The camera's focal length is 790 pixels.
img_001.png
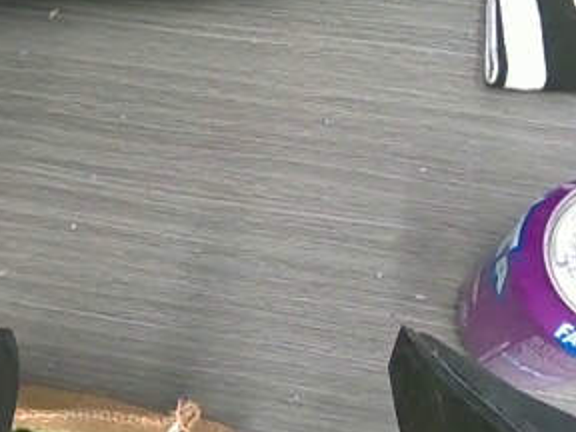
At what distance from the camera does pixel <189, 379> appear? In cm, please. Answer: around 36.3 centimetres
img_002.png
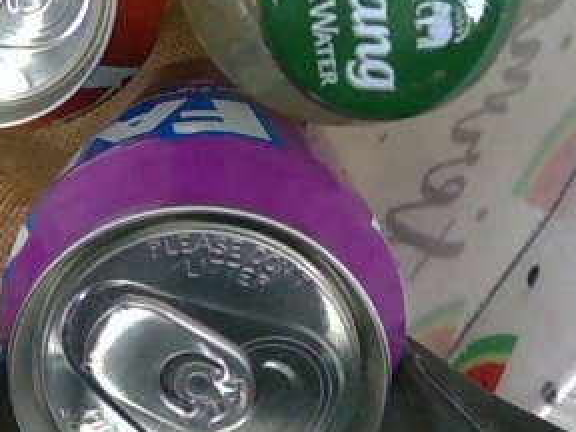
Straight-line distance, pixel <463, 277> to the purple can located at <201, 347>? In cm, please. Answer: around 6.2 centimetres
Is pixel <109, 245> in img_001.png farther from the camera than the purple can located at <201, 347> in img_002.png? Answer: yes
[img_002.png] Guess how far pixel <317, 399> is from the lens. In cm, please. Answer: around 11.2 centimetres
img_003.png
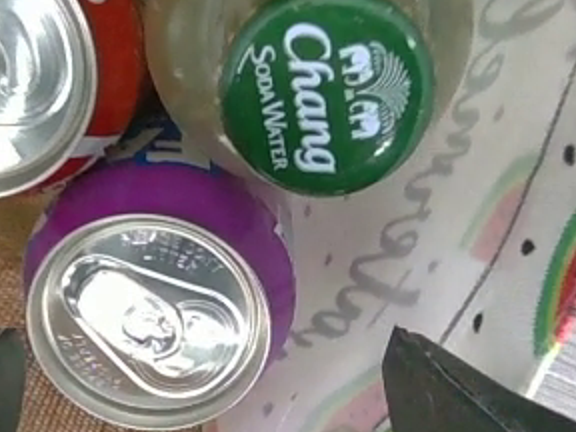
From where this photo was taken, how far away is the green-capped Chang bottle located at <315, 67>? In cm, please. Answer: around 9.6 centimetres
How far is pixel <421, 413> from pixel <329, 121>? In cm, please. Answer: around 5.4 centimetres
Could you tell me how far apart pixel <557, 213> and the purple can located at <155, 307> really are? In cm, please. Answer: around 8.0 centimetres
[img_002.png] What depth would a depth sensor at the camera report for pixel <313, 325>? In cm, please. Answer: around 10.9 centimetres
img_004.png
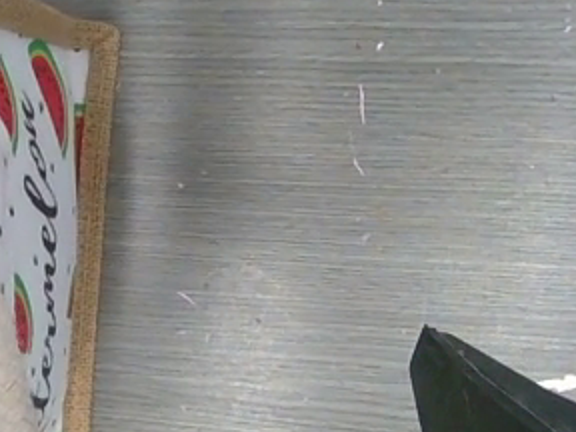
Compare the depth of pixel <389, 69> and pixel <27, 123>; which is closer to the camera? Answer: pixel <27, 123>
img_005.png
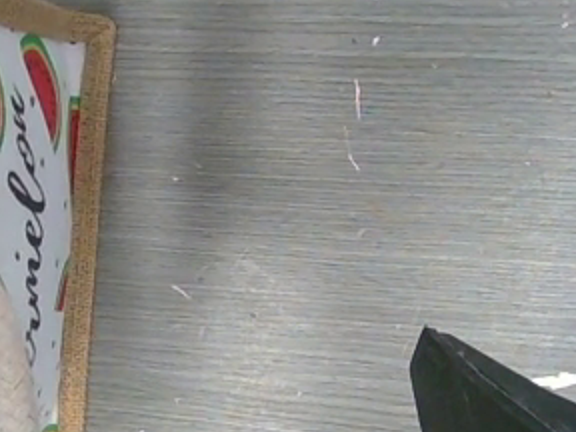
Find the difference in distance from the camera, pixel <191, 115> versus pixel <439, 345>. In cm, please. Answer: around 20.4 centimetres
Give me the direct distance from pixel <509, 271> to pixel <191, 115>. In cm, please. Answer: around 15.2 centimetres
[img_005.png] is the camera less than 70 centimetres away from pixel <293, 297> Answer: yes
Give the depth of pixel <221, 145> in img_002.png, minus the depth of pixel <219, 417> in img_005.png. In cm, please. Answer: -24.0 centimetres
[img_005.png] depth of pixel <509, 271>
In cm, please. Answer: around 34.4 centimetres
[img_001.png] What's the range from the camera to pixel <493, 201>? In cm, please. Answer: around 39.1 centimetres
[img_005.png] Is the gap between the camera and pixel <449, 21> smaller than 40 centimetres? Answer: yes
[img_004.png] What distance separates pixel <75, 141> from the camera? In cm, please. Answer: around 31.8 centimetres
